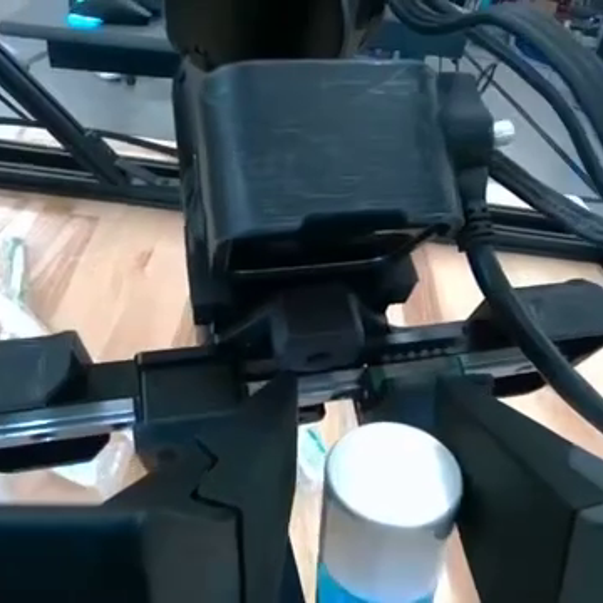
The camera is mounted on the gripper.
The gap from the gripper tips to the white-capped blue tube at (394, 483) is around 26 millimetres.
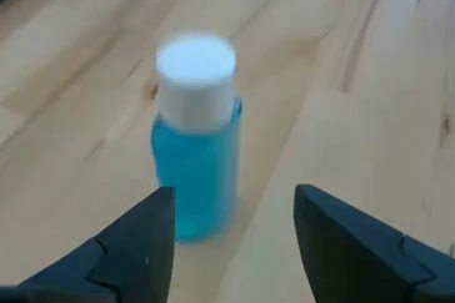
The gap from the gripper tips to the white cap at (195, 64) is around 38 millimetres.
